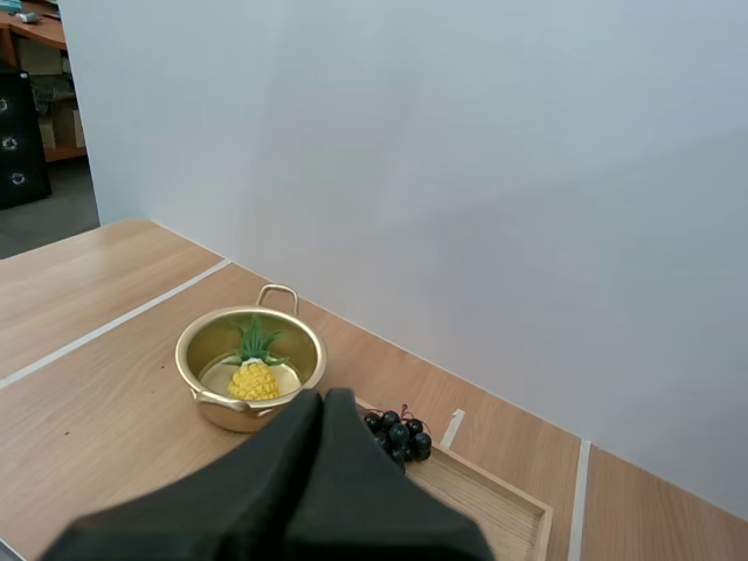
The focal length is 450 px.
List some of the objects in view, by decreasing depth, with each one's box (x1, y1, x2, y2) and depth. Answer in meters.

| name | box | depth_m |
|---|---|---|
| cardboard box | [51, 99, 85, 147] | 2.299 |
| cardboard box | [39, 116, 56, 150] | 2.180 |
| cardboard box | [18, 39, 62, 76] | 2.050 |
| black cabinet | [0, 64, 50, 208] | 1.987 |
| brown wooden desk | [0, 1, 86, 162] | 1.861 |
| gold metal pot | [175, 284, 326, 432] | 0.543 |
| yellow toy pineapple | [228, 314, 285, 401] | 0.494 |
| brown wooden desk | [0, 221, 748, 561] | 0.483 |
| wooden tray | [407, 444, 553, 561] | 0.474 |
| black grape bunch | [363, 404, 432, 472] | 0.468 |

